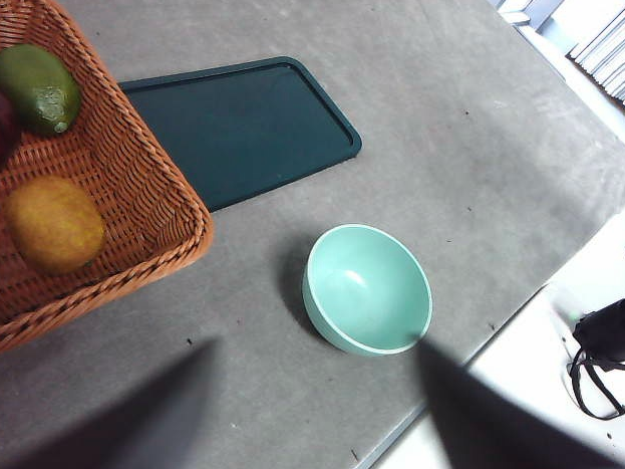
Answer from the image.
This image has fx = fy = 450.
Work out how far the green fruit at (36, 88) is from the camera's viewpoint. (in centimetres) approx. 35.3 centimetres
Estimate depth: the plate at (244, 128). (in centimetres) approx. 49.7 centimetres
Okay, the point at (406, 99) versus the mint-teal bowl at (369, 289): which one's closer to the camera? the mint-teal bowl at (369, 289)
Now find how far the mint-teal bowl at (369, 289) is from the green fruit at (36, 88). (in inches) approx. 12.9 inches
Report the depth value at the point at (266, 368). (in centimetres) approx. 37.1 centimetres
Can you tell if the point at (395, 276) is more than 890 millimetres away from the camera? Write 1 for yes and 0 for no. 0
